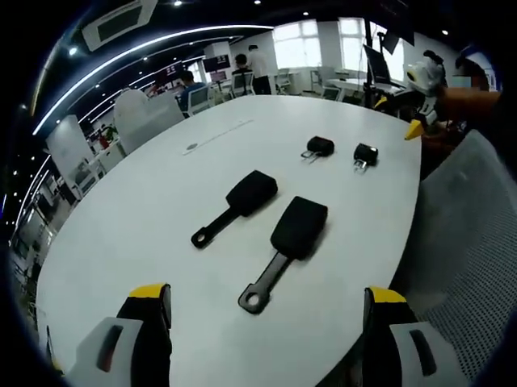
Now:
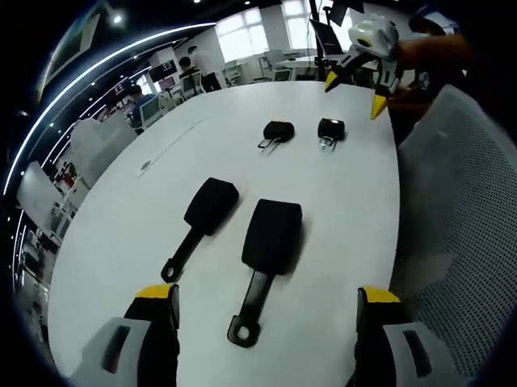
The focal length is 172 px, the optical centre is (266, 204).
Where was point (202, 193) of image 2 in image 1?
[246, 181]
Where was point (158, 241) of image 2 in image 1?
[194, 212]
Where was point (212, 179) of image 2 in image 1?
[256, 171]
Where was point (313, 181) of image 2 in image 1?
[341, 193]
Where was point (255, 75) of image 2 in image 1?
[305, 87]
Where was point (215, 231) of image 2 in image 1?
[250, 214]
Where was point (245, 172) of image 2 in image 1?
[286, 173]
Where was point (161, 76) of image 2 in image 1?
[215, 68]
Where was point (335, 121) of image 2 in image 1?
[371, 148]
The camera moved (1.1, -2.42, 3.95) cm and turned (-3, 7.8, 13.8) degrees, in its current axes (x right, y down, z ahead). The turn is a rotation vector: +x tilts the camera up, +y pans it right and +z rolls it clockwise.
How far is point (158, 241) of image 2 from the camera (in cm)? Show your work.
In image 1: (194, 212)
Lens distortion: too large to triangulate
Estimated depth ≈ 22.8 cm
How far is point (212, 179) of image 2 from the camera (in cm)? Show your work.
In image 1: (256, 171)
Lens distortion: small
Without the rotation = (256, 171) rotated by (3, -7.8, -13.8) degrees = (223, 167)
Disparity in y = 167 - 179 = -12 px
Pixels from centre = 167 - 204 = -37 px
Depth = (focal length · move down - pixels from centre · move ahead) / disparity = (172 · (-2.42) - (-37) · 3.95) / (-12) = (-416.24 - (-146.15)) / (-12) = -270.09 / (-12) = 22.5 cm
